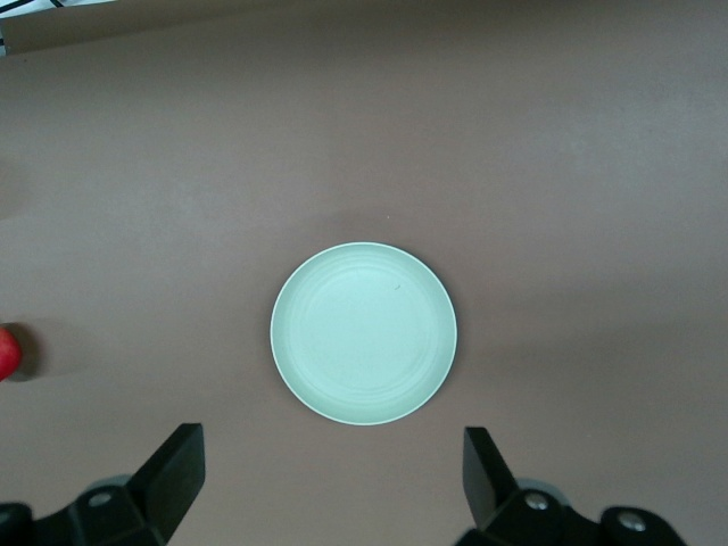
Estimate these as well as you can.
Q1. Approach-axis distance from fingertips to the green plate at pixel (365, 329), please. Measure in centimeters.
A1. 39.0 cm

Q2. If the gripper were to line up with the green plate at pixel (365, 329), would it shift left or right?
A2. right

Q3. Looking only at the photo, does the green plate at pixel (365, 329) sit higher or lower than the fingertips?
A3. higher

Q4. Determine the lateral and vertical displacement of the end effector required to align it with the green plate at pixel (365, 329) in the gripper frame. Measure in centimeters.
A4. 1.3 cm to the right / 5.5 cm down

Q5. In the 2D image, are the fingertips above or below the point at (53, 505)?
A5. above

